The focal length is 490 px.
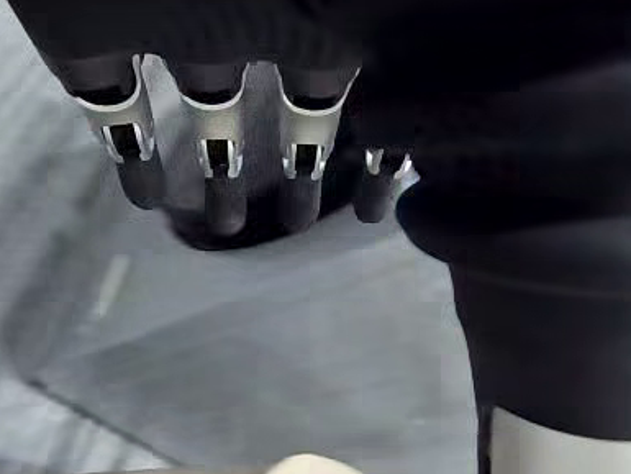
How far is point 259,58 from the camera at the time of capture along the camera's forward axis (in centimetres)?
7.9

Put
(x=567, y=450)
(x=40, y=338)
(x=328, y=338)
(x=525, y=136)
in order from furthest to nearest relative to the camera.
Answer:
(x=40, y=338) → (x=328, y=338) → (x=567, y=450) → (x=525, y=136)

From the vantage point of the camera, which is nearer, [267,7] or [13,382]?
[267,7]

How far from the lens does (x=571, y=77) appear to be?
0.06 m

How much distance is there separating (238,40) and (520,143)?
42 mm

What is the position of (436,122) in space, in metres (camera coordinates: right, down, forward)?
(0.016, -0.015, 0.067)

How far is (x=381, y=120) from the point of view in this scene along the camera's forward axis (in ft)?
0.23

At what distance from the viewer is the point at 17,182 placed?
27.40 inches

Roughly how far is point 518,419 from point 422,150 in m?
0.06

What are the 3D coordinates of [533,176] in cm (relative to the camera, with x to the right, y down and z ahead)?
(2.9, -0.8, 6.7)

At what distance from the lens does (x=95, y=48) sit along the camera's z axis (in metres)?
0.08

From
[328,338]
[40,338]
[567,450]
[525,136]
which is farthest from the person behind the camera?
[40,338]

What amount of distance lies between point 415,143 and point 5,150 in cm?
77.2

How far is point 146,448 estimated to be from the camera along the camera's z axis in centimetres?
70.5

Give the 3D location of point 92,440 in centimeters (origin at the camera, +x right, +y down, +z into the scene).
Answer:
(-29.9, 27.3, 64.6)

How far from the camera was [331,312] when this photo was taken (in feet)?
1.50

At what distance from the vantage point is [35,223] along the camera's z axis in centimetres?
69.3

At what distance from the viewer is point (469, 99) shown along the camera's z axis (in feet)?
0.21

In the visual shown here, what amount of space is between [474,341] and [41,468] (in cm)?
66.9

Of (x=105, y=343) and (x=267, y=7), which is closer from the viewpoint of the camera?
(x=267, y=7)

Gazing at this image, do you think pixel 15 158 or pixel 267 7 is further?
pixel 15 158
